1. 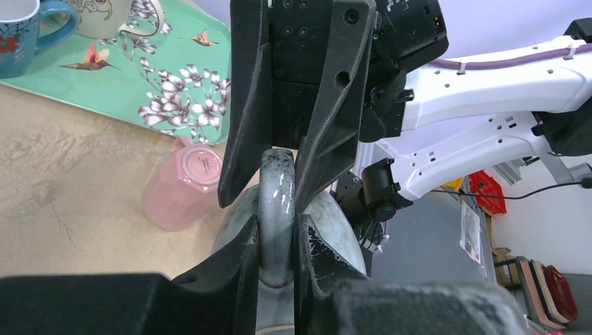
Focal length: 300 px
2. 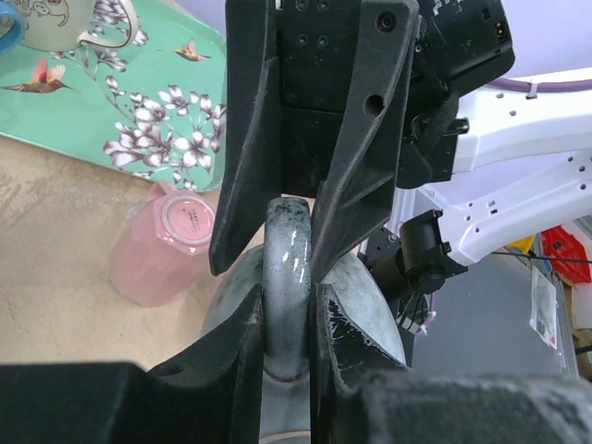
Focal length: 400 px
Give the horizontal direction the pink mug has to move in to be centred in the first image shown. Right
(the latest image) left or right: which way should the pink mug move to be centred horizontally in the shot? Right
